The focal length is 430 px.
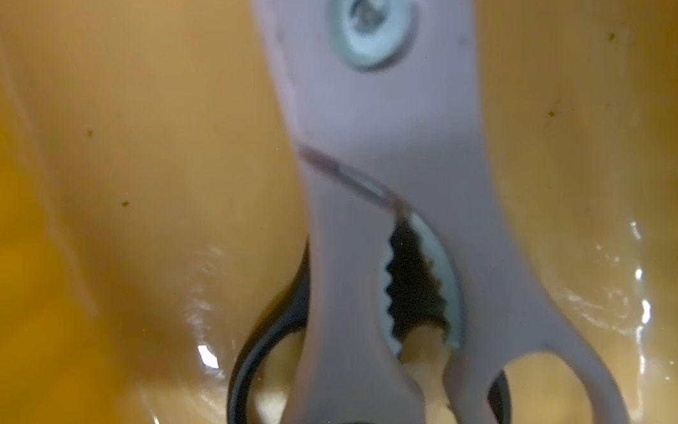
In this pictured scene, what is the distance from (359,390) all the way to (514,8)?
3.17 inches

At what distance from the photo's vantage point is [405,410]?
0.09 metres

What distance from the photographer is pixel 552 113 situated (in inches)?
4.09

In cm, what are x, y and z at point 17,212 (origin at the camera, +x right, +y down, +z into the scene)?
(-6.8, 0.0, 8.2)

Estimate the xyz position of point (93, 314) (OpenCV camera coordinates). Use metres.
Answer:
(-0.060, 0.023, 0.096)

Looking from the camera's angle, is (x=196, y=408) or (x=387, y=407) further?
(x=196, y=408)

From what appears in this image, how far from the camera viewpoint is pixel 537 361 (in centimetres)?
12.0

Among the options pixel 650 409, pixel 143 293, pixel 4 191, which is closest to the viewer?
pixel 4 191

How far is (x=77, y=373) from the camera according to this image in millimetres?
90

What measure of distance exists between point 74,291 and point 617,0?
0.13 metres

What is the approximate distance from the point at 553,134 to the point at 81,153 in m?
0.11

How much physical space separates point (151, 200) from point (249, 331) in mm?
39

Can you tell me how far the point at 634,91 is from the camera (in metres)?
0.10

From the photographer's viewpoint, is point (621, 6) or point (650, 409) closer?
point (621, 6)

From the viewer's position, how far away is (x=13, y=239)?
0.262ft

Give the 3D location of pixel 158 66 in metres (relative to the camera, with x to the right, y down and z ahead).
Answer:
(-0.040, -0.030, 0.088)

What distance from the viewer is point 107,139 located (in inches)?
3.57

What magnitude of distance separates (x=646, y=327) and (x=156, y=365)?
121 mm

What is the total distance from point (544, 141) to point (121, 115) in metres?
0.10

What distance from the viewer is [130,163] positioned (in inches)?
3.66

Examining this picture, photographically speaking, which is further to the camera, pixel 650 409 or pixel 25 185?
pixel 650 409

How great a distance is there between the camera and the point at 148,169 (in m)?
0.09

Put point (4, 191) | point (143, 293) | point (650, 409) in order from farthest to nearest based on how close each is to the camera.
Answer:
point (650, 409), point (143, 293), point (4, 191)
